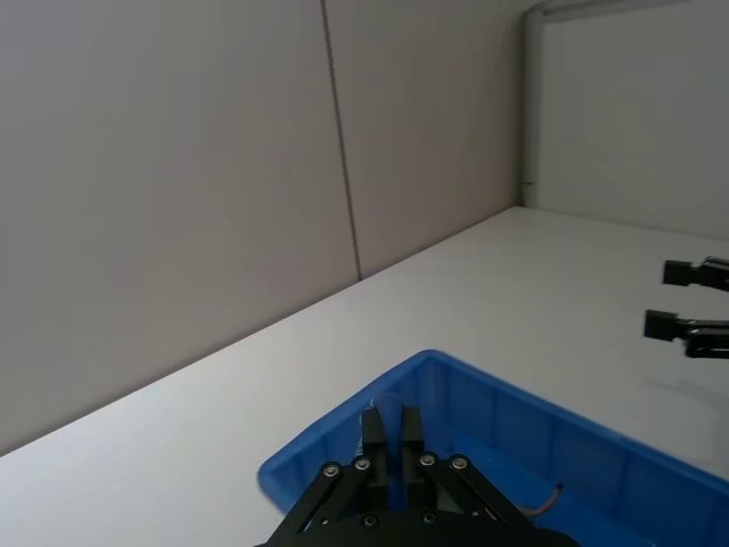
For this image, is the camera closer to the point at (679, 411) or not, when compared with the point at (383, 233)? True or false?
true

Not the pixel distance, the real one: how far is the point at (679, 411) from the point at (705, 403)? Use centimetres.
2.6 centimetres

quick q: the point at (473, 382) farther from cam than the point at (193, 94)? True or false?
false

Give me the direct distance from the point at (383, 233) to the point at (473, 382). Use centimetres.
37.2 centimetres

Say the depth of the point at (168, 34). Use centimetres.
42.5 centimetres

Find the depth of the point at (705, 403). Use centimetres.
38.1 centimetres

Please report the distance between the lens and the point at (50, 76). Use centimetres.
37.2 centimetres

